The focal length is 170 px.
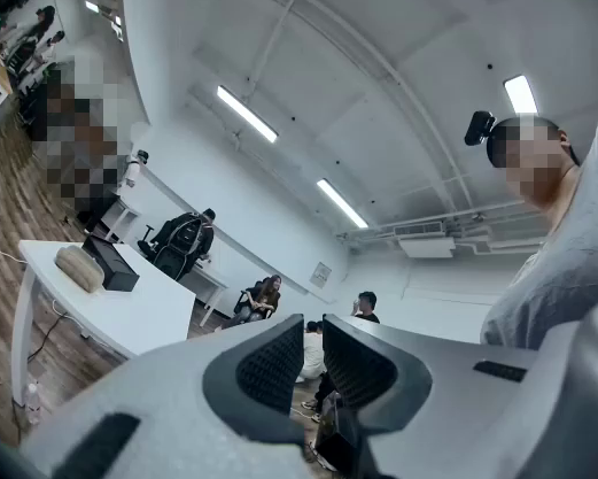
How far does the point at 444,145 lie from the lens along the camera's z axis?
134.0 cm

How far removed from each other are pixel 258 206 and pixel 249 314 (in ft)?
6.28

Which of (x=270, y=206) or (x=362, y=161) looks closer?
(x=362, y=161)

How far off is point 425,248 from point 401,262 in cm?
75.1

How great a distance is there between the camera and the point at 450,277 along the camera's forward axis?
2044 mm

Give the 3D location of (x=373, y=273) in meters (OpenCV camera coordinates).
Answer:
(1.500, 0.715, 3.309)

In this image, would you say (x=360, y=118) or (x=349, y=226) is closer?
(x=360, y=118)

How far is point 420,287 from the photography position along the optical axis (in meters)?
2.37

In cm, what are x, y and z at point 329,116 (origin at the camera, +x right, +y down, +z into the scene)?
(38.1, -160.3, 193.8)

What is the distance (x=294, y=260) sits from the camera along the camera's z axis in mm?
3512

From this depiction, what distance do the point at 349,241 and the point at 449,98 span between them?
3162mm

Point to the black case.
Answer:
[110,262]

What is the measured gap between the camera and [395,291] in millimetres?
2710

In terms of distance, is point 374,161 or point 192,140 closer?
point 374,161

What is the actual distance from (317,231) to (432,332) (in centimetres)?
277.3

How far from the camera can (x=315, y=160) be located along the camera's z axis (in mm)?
2663

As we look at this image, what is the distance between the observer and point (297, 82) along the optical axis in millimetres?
1703

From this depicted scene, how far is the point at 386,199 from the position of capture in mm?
2639

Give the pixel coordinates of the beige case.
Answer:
[79, 267]
